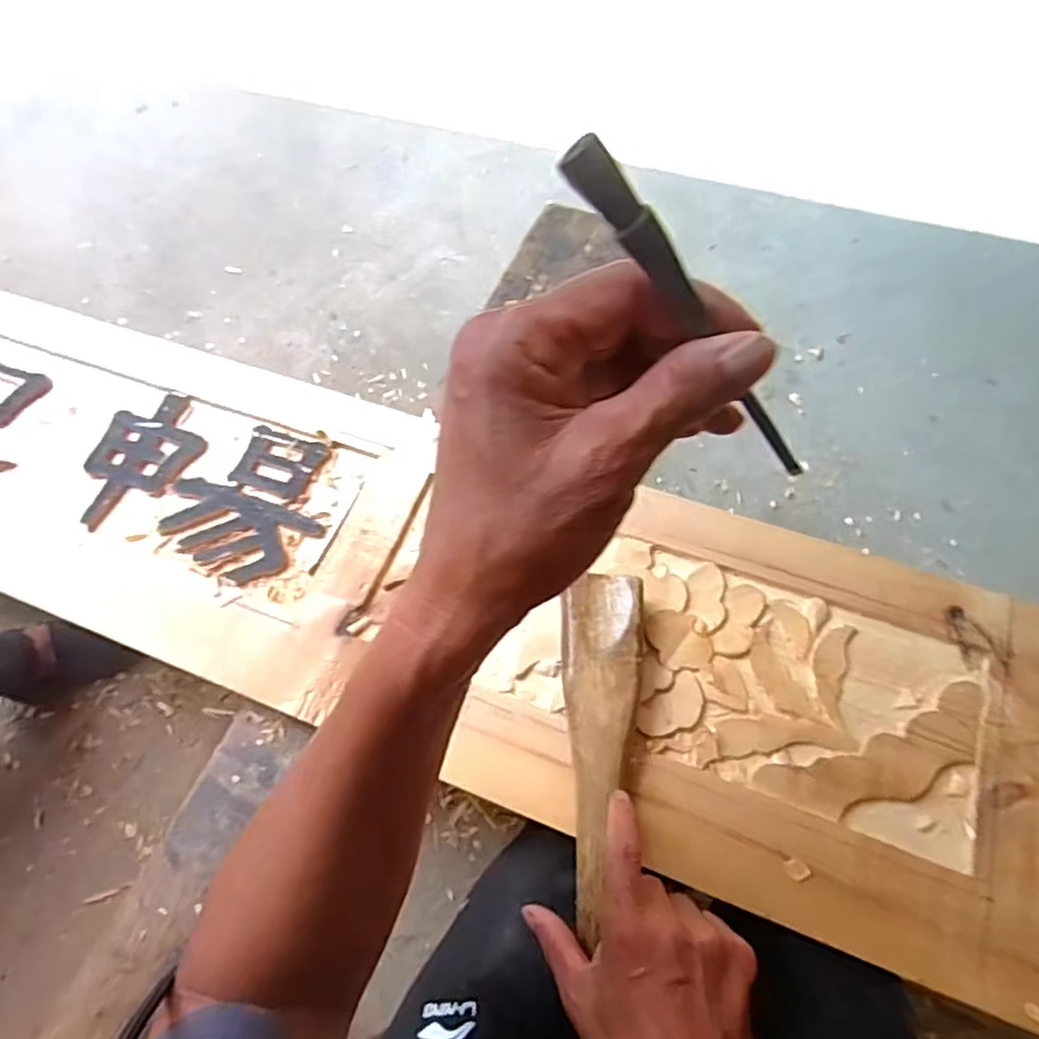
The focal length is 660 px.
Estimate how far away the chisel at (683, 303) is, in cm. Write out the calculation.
Endpoints: (564, 152), (802, 467)
Actual span ≈ 12.9 cm
Apparent span = √((802 - 564)² + (467 - 152)²) = 395 px
Depth = focal length × actual span / apparent span = 660 × 12.9 / 395 = 21.6 cm
